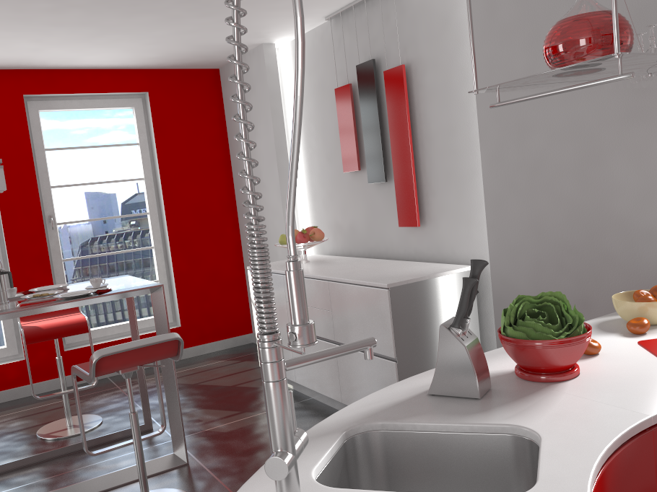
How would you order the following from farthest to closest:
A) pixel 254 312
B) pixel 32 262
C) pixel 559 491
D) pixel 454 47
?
pixel 32 262
pixel 254 312
pixel 454 47
pixel 559 491

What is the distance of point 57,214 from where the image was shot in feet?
17.7

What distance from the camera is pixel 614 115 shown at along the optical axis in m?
2.60

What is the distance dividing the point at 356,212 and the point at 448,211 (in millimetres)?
1008

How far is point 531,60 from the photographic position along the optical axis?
291 cm

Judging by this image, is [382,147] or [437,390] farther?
[382,147]

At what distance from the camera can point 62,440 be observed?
4.07 metres

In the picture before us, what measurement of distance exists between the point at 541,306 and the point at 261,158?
13.3ft

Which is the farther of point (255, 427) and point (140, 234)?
point (140, 234)

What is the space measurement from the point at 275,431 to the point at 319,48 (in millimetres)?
4178

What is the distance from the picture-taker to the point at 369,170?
4.39 m

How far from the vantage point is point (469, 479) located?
1.38 metres

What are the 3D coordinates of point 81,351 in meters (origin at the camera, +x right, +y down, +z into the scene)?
(-2.08, 0.89, 5.38)

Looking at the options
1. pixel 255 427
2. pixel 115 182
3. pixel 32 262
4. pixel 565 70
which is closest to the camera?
pixel 565 70

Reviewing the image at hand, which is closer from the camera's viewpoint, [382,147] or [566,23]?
[566,23]

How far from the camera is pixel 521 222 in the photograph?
3.09 m

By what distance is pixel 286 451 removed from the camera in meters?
1.04

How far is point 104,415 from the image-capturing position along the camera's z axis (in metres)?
4.46

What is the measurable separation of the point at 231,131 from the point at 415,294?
10.3 feet

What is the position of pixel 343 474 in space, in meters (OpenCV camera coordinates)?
(0.03, 0.49, 1.37)

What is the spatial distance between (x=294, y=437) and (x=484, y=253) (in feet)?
8.92

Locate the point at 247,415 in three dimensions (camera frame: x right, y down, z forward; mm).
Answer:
(-529, 1102, 4152)

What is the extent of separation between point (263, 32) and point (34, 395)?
2.98 m
